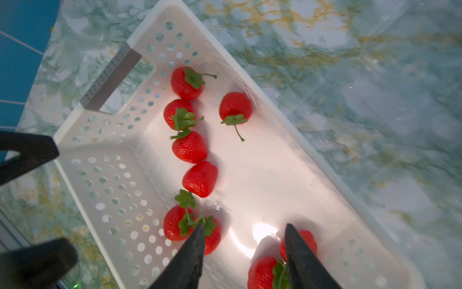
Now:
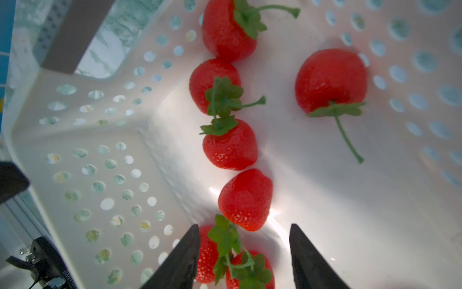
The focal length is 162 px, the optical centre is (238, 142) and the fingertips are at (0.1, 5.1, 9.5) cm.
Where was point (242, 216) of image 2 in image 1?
[196, 187]
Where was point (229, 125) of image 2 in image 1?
[186, 133]
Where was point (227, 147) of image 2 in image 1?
[185, 146]
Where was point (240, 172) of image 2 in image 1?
[196, 164]
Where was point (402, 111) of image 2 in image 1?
[274, 124]
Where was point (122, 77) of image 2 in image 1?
[123, 112]
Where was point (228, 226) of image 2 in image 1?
[187, 194]
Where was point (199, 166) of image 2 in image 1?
[170, 167]
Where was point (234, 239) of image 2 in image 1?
[191, 202]
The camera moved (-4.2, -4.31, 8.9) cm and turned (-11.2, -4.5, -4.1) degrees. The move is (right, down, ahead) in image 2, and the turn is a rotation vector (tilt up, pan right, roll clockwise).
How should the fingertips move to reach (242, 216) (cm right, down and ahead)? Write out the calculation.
In image 1: (196, 187)
Lens distortion: small
Without the rotation = (196, 187) rotated by (11.2, 4.5, 4.1) degrees = (209, 151)
Parallax in y = 151 - 216 = -65 px
Pixels from centre = 151 - 142 = 9 px
Depth = (focal length * move down - pixels from centre * move ahead) / parallax = (162 * (-4.31) - 9 * 8.9) / (-65) = (-698.22 - 80.1) / (-65) = -778.32 / (-65) = 12.0 cm
Right of the camera: about 0.3 cm
Down from the camera: about 5.1 cm
Offset = (right, down, depth) - fingertips = (0.3, 5.1, 12.0) - (0.1, 5.1, 9.5) = (0.2, 0.0, 2.5) cm
Between the fingers? no
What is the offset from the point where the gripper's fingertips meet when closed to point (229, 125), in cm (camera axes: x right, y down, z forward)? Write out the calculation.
In image 1: (186, 133)
Lens distortion: small
Without the rotation = (186, 133) rotated by (11.2, 4.5, 4.1) degrees = (200, 98)
Parallax in x = 200 - 229 = -29 px
Pixels from centre = 200 - 238 = -38 px
Depth = (focal length * move right - pixels from centre * move ahead) / parallax = (162 * (-4.2) - (-38) * 8.9) / (-29) = (-680.4 - (-338.2)) / (-29) = -342.2 / (-29) = 11.8 cm
Right of the camera = (x - centre x) * depth / focal length = (229 - 238) * 11.8 / 162 = -0.7 cm
Down from the camera = (y - centre y) * depth / focal length = (125 - 142) * 11.8 / 162 = -1.2 cm
Offset = (right, down, depth) - fingertips = (-0.7, -1.2, 11.8) - (0.1, 5.1, 9.5) = (-0.8, -6.3, 2.3) cm
Between the fingers? no
